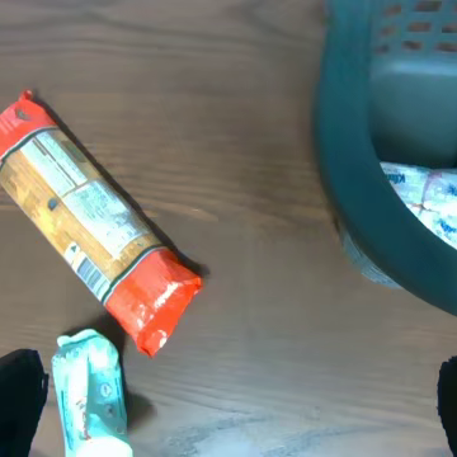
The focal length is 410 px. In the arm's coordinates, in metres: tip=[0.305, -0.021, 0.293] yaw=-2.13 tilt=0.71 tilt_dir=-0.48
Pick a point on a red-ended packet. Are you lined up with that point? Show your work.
Red-ended packet: pixel (132, 273)
Going straight down, the gripper lands at: (260, 346)
Error right in the picture ≈ -0.114 m
Error up in the picture ≈ 0.064 m
Picture right, in the arm's axes = (cos(yaw), sin(yaw)) = (cos(-2.13), sin(-2.13)) = (-0.531, -0.848)
Picture up, in the arm's axes = (-sin(yaw), cos(yaw)) = (0.848, -0.531)
Move = error right · picture right + error up · picture up = -0.114 · (-0.531, -0.848) + 0.064 · (0.848, -0.531) = (0.115, 0.063) m
New position = tip + move = (0.305, -0.021) + (0.115, 0.063) = (0.420, 0.042) m
Length of the move = √(0.115² + 0.063²) = 0.131 m
Lined up (within 0.02 m)? 0.131 ≥ 0.02, so no
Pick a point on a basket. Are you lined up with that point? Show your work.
Basket: pixel (420, 55)
Going straight down, the gripper lands at: (260, 346)
Error right in the picture ≈ 0.161 m
Error up in the picture ≈ 0.279 m
Picture right, in the arm's axes = (cos(yaw), sin(yaw)) = (cos(-2.13), sin(-2.13)) = (-0.531, -0.848)
Picture up, in the arm's axes = (-sin(yaw), cos(yaw)) = (0.848, -0.531)
Move = error right · picture right + error up · picture up = 0.161 · (-0.531, -0.848) + 0.279 · (0.848, -0.531) = (0.151, -0.285) m
New position = tip + move = (0.305, -0.021) + (0.151, -0.285) = (0.456, -0.306) m
Length of the move = √(0.151² + (-0.285)²) = 0.323 m
Lined up (within 0.02 m)? 0.323 ≥ 0.02, so no
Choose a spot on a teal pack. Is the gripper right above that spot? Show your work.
Teal pack: pixel (88, 376)
Going straight down, the gripper lands at: (260, 346)
Error right in the picture ≈ -0.148 m
Error up in the picture ≈ -0.025 m
Picture right, in the arm's axes = (cos(yaw), sin(yaw)) = (cos(-2.13), sin(-2.13)) = (-0.531, -0.848)
Picture up, in the arm's axes = (-sin(yaw), cos(yaw)) = (0.848, -0.531)
Move = error right · picture right + error up · picture up = -0.148 · (-0.531, -0.848) + (-0.025) · (0.848, -0.531) = (0.057, 0.139) m
New position = tip + move = (0.305, -0.021) + (0.057, 0.139) = (0.362, 0.118) m
Length of the move = √(0.057² + 0.139²) = 0.150 m
Lined up (within 0.02 m)? 0.150 ≥ 0.02, so no
